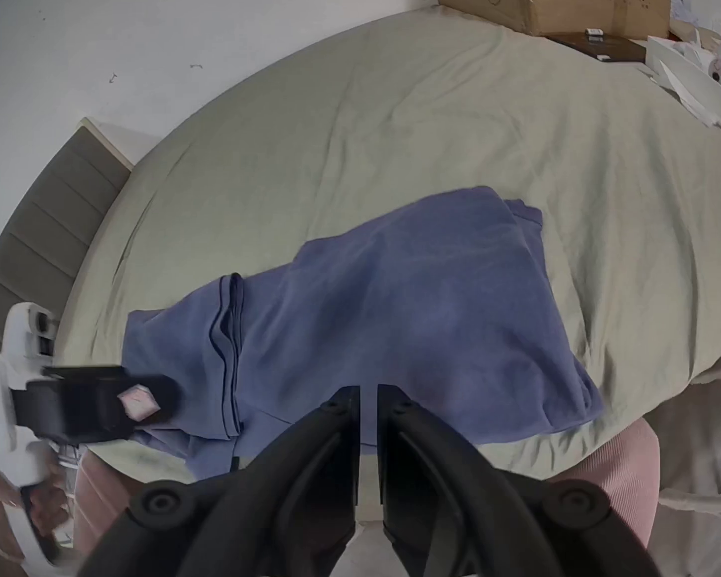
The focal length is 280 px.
(1) Guess how far the surface at <132, 143> is from the lens.
Solution: 91.1 centimetres
(2) Note to self: check how much farther the surface at <178, 122> is from the camera than the surface at <453, 155>.
Solution: 65.8 centimetres
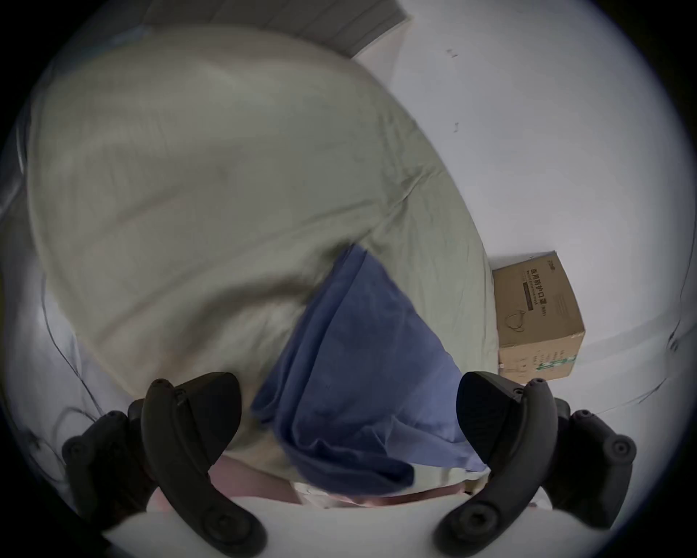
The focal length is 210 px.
(3) Guess how far the surface at <282, 323> is from the lens.
Solution: 11.7 centimetres
